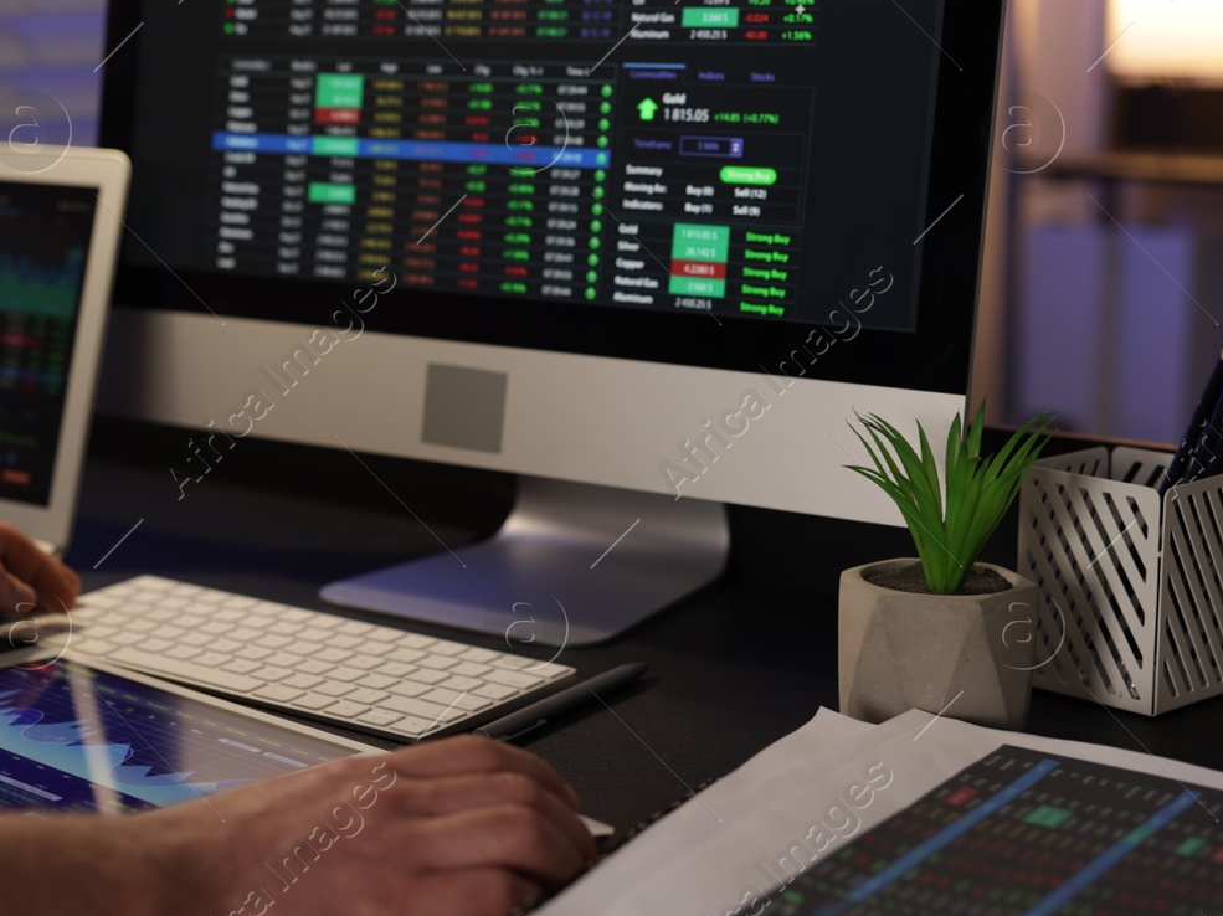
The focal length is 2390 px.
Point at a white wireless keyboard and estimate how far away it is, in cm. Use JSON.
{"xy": [301, 658], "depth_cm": 91.4}
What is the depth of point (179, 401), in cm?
108.3
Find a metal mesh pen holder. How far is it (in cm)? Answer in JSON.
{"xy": [1135, 579], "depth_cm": 87.3}
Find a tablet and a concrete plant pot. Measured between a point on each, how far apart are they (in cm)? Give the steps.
Tablet: at (40, 735), depth: about 82.7 cm
Concrete plant pot: at (934, 648), depth: about 83.0 cm
Difference in the image plane: about 31.2 cm
Depth difference = 83.0 - 82.7 = 0.3 cm
Distance = sqrt(difference in the image plane^2 + depth difference^2) = sqrt(31.2^2 + 0.3^2) = 31.2 cm
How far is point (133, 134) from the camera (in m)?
1.11
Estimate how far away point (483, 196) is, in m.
1.00
